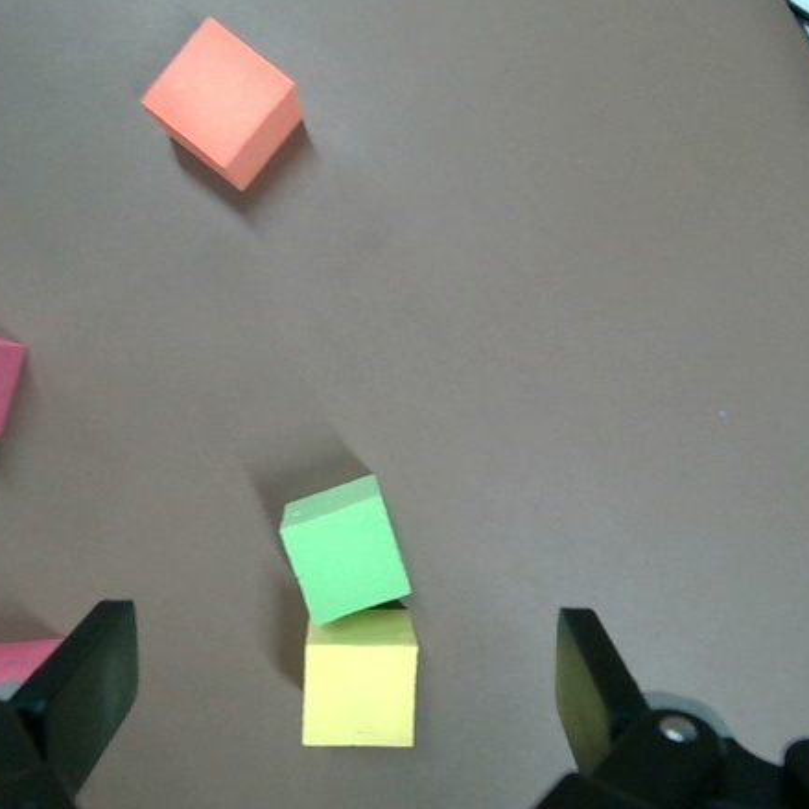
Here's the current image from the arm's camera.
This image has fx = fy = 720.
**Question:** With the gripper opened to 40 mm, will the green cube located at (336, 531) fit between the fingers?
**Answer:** nope

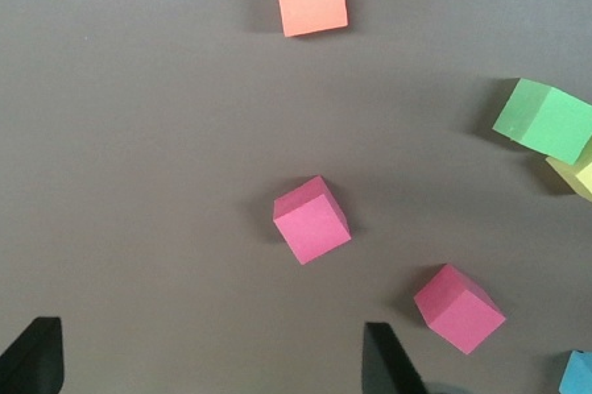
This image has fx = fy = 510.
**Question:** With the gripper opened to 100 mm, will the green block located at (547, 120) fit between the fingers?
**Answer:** yep

